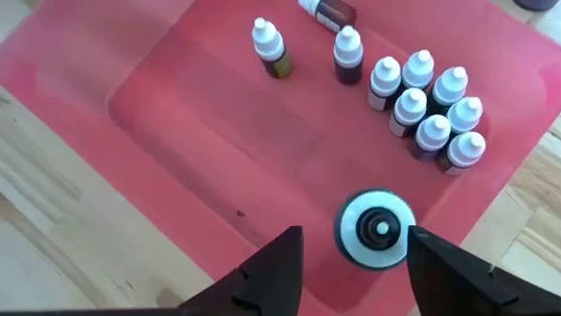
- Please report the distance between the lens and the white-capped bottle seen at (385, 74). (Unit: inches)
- 7.3 in
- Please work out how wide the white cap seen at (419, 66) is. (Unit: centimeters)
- 1.6 cm
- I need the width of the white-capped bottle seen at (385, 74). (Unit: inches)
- 0.6 in
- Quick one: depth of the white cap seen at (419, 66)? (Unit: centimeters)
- 18.3 cm
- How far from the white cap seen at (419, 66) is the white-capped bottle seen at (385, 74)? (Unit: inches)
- 0.7 in
